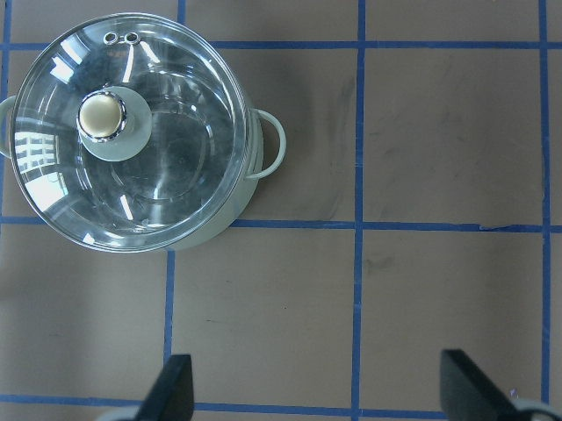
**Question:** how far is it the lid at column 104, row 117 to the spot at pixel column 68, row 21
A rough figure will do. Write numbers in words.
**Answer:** three hundred eight millimetres

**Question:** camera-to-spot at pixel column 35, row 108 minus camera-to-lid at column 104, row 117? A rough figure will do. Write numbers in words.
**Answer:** seventy-four millimetres

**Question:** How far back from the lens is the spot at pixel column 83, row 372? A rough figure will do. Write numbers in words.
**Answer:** five hundred thirty-four millimetres

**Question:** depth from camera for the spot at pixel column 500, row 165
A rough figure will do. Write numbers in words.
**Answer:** five hundred nineteen millimetres

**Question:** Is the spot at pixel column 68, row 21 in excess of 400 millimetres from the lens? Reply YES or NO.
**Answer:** YES

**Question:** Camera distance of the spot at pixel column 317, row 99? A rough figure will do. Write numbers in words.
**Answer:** five hundred thirty-two millimetres

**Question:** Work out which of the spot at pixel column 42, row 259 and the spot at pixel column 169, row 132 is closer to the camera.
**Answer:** the spot at pixel column 169, row 132

